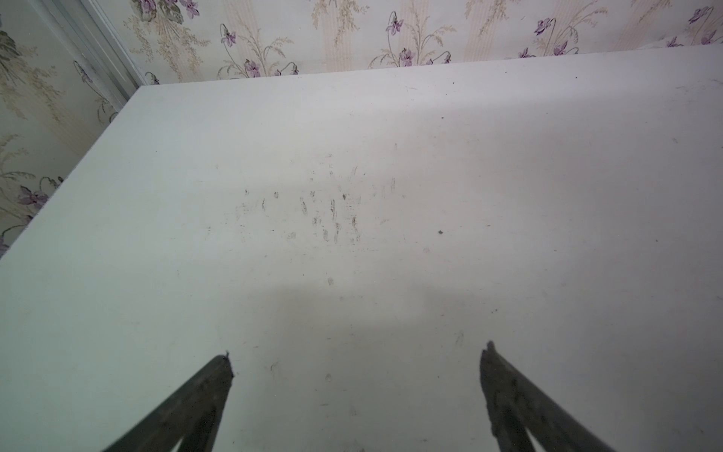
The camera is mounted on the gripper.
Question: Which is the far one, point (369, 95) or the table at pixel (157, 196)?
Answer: That's point (369, 95).

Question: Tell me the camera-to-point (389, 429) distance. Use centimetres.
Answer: It's 13.5 cm away.

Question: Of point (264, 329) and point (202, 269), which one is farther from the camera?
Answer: Point (202, 269) sits farther back.

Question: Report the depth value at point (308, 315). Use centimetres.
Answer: 17.1 cm or so.

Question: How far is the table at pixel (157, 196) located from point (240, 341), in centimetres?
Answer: Somewhere around 16.8 cm.

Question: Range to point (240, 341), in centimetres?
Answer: I'd estimate 16.4 cm.

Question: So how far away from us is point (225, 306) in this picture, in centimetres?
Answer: Maybe 17.8 cm.

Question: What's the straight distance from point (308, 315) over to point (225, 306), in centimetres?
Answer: It's about 6.0 cm.

